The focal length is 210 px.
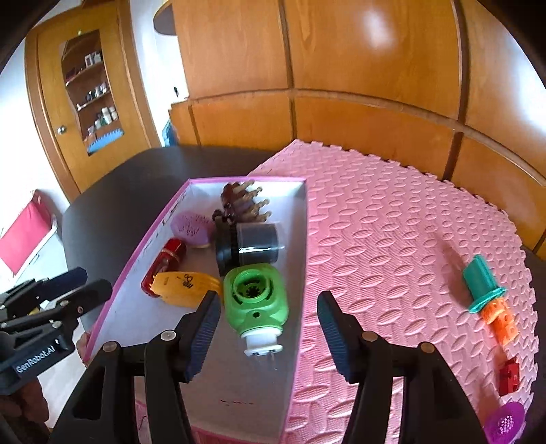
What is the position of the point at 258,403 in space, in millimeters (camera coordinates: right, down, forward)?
(-8, 126, 125)

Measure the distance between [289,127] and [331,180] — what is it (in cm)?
23.4

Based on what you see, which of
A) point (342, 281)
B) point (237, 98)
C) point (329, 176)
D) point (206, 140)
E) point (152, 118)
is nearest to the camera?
point (342, 281)

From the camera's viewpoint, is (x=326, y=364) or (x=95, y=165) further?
(x=95, y=165)

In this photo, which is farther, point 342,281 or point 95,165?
point 95,165

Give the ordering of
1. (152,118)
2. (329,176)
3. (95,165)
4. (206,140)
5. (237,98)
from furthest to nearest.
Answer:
(152,118)
(95,165)
(206,140)
(237,98)
(329,176)

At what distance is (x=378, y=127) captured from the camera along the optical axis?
351 millimetres

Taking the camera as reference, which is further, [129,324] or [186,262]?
[186,262]

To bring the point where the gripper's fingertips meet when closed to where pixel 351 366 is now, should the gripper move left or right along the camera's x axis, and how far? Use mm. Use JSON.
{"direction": "right", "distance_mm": 29}

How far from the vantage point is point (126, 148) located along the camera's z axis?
143.9 cm

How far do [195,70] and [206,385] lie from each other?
735 millimetres

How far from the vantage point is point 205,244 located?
0.22m

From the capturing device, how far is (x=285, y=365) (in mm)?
145

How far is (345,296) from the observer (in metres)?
0.19

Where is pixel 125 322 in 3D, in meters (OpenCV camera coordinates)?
(-0.154, 0.090, 0.175)

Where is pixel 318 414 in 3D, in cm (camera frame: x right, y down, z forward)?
(3.8, 13.4, 11.5)

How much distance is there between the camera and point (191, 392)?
0.13 m

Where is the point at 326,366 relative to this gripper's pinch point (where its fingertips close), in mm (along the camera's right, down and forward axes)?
(46, 68, 15)

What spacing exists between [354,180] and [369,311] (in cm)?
23.3

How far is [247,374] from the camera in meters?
0.14

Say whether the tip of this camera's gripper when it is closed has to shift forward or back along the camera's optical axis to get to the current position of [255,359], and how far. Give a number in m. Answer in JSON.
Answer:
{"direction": "forward", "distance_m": 0.022}

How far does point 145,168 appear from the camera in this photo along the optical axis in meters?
0.59

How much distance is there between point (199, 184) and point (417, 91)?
438 mm

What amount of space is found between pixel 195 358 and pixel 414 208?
335 mm

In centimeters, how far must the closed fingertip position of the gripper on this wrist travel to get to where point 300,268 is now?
8.6

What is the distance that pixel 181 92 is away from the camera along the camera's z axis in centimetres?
64.9

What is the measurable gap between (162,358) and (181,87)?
3.026 ft
